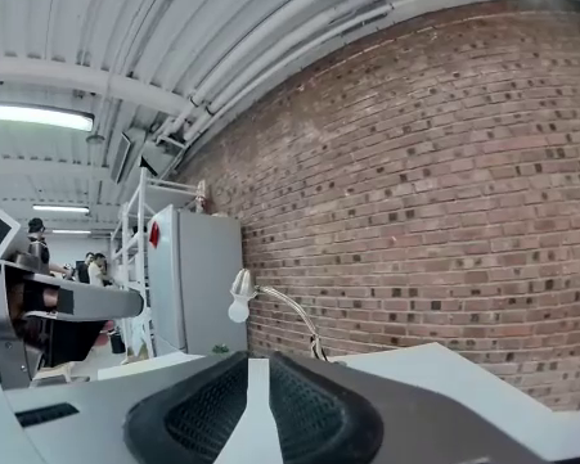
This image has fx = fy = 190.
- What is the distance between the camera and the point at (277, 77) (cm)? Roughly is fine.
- 138 centimeters
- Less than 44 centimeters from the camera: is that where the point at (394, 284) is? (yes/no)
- no
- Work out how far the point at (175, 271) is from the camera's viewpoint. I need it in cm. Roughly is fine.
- 94 centimeters
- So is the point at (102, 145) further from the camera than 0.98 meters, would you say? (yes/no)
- yes
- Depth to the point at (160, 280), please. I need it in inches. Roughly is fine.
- 41 inches
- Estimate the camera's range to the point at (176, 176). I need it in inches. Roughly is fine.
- 96 inches
